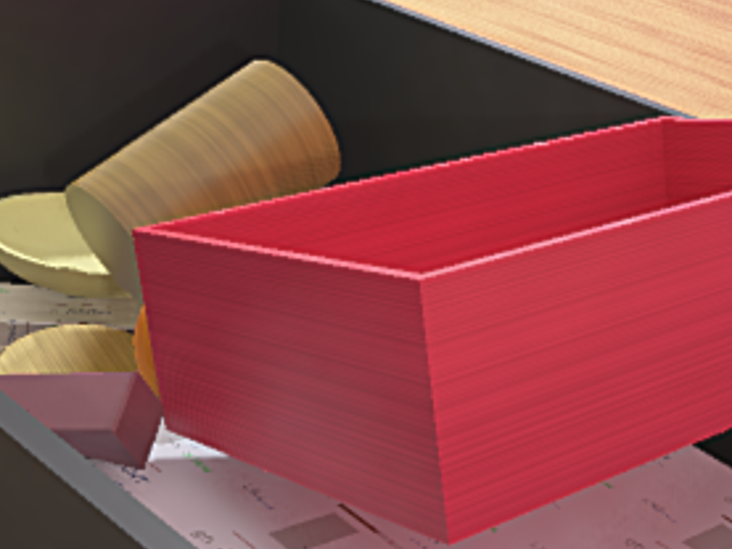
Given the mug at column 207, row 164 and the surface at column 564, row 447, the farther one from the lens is the mug at column 207, row 164.
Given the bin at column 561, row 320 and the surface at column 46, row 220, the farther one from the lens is the surface at column 46, row 220.
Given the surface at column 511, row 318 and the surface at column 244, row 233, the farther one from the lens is the surface at column 244, row 233.
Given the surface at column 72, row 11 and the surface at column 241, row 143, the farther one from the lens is the surface at column 72, row 11.
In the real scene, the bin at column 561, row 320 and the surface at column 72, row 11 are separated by 44.3 cm, point to point.
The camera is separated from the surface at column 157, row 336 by 47.7 cm.
